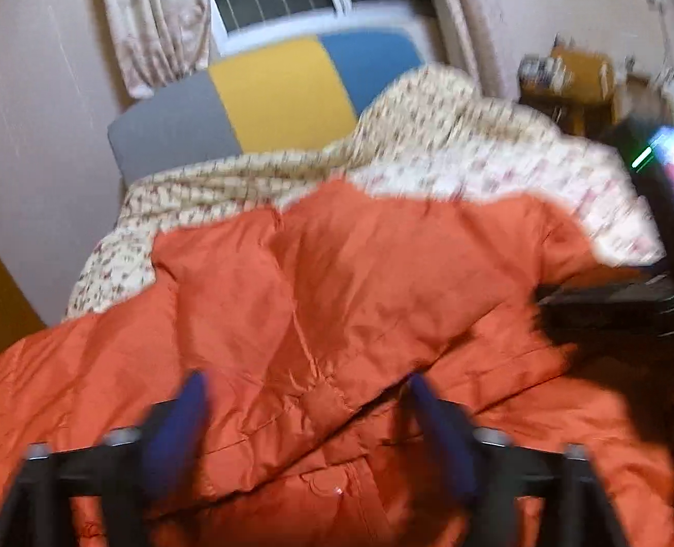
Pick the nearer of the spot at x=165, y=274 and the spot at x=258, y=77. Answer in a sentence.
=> It's the spot at x=165, y=274.
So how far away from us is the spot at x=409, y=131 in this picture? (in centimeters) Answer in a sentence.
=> It's roughly 100.1 centimetres from the lens.
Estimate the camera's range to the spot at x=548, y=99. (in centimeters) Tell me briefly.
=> 120.7 centimetres or so.
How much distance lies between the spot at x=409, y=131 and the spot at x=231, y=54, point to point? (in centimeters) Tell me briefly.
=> Around 80.1 centimetres.
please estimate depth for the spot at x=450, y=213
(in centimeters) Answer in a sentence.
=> Its depth is about 26.3 centimetres.
